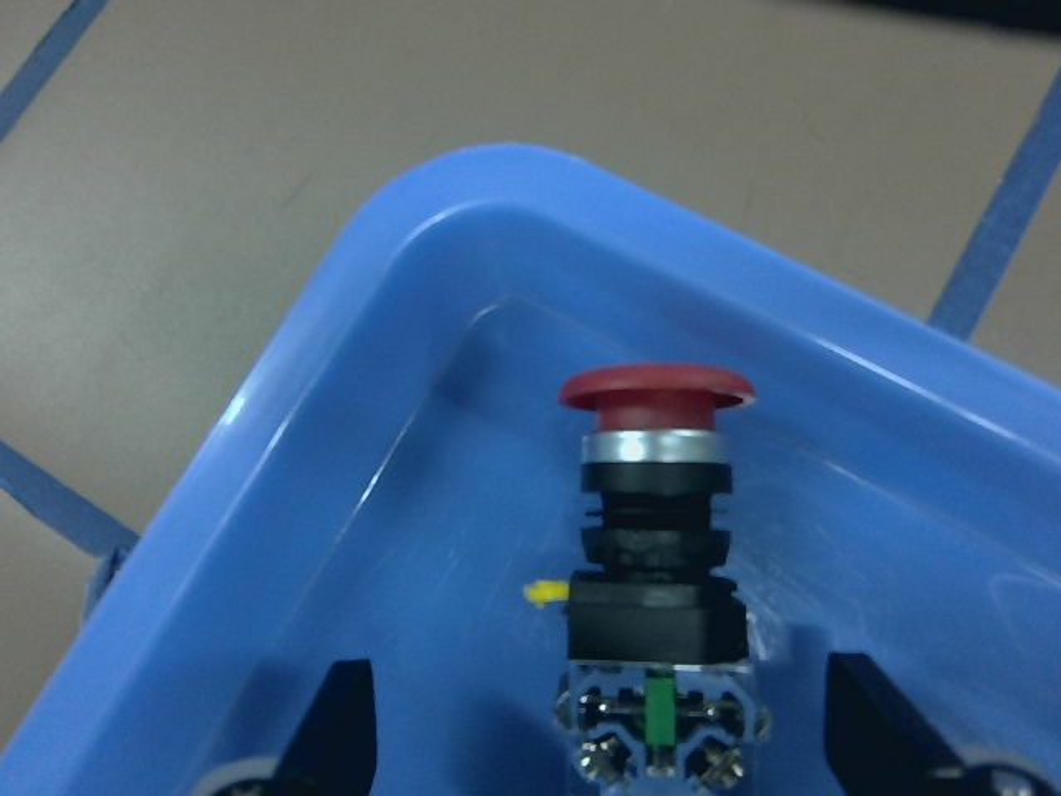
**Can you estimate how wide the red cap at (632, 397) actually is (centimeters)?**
Approximately 1.1 centimeters

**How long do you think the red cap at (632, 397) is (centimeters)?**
Approximately 3.6 centimeters

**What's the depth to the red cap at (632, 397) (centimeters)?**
Approximately 14.2 centimeters

